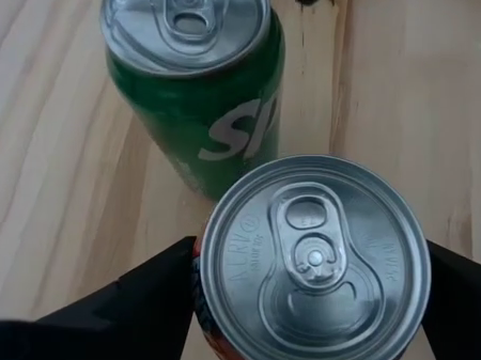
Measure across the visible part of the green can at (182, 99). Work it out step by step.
Actual size ≈ 5.8 cm
Edges: (126, 99), (279, 99)
Size in pixels = 279 − 126 = 153 px
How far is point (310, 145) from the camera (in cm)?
23.2
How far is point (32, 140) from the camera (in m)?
0.235
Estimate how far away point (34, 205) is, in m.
0.221
